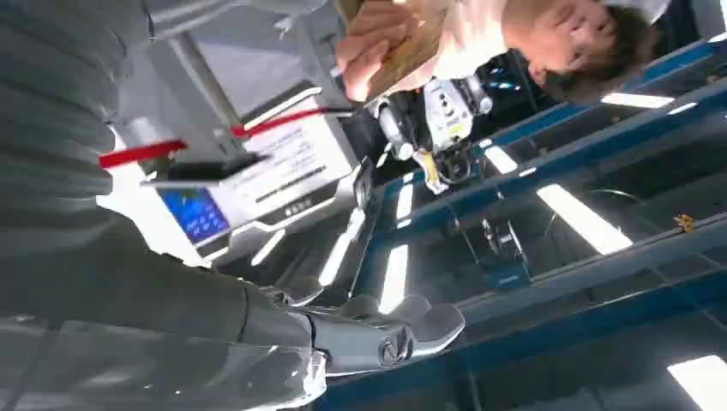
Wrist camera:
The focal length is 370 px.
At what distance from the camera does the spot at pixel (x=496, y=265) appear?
7.3 feet.

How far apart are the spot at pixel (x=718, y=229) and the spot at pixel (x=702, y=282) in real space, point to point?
1.3 feet.

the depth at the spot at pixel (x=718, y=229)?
6.4 feet.

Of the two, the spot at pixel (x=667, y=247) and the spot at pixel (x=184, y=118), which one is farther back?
The spot at pixel (x=667, y=247).

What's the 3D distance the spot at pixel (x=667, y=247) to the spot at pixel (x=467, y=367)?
4.2 feet.

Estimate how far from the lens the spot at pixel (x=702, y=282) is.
5.8 feet.

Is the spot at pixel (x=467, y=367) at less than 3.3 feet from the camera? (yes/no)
No.

